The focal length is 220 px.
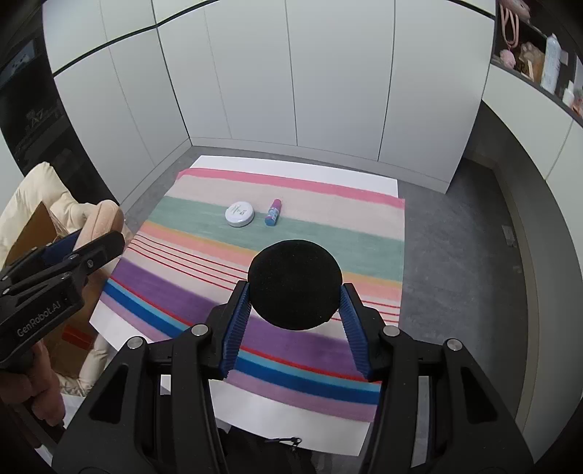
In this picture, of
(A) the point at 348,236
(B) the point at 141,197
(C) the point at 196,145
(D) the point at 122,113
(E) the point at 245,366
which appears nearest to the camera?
(E) the point at 245,366

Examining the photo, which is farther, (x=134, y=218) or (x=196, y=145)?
(x=196, y=145)

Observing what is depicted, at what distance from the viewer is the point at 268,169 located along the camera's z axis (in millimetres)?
527

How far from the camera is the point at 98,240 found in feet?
0.359

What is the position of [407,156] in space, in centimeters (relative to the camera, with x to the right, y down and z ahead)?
(60.5, -37.8, 101.5)

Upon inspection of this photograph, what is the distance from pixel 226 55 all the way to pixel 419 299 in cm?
148.6

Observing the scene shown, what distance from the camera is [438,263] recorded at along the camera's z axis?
813 mm

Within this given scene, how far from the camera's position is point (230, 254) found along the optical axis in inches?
15.15

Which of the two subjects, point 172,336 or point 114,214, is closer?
point 114,214

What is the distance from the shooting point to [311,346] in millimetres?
281

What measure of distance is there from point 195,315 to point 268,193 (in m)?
0.286

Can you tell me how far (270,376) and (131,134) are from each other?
4.811 feet

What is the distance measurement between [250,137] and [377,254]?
1223 millimetres

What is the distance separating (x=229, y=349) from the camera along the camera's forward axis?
7.2 cm

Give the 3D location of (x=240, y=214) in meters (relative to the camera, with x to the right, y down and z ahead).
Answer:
(-0.098, -0.029, 0.421)

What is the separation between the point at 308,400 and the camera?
233 millimetres

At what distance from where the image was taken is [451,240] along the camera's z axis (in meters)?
0.872

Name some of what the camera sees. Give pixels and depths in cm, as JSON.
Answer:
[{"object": "striped cloth", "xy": [204, 292], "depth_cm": 34.2}, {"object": "white round tin", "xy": [239, 214], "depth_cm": 42.0}, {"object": "round black sponge puff", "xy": [295, 283], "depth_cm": 11.5}]
